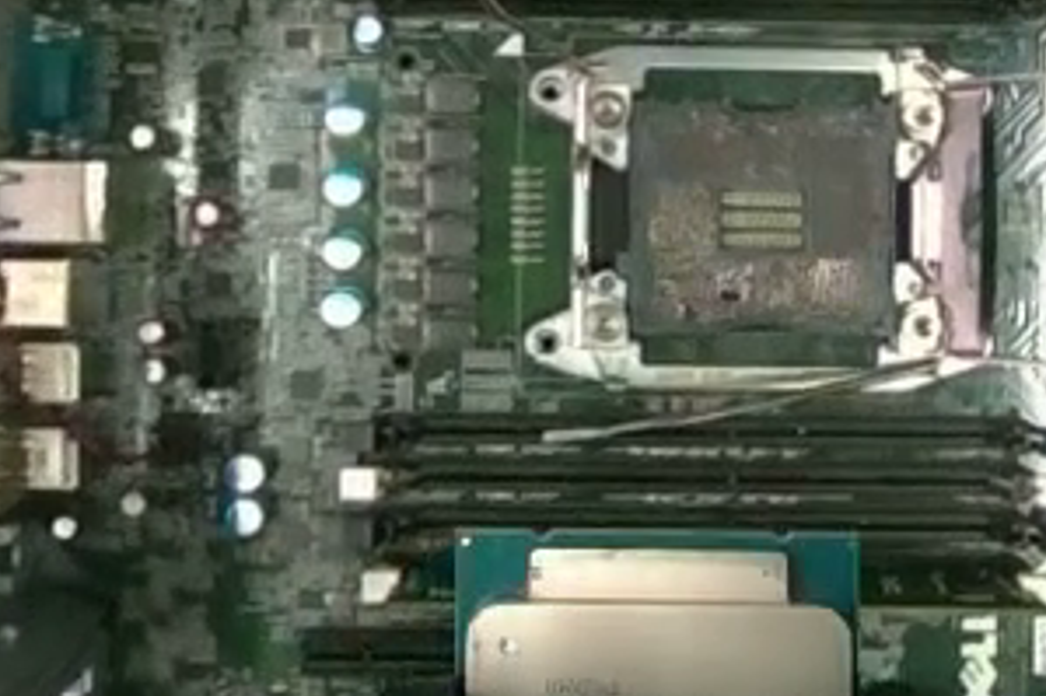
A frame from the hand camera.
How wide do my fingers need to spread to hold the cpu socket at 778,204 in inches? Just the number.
3.5
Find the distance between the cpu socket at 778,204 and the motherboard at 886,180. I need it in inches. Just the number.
1.0
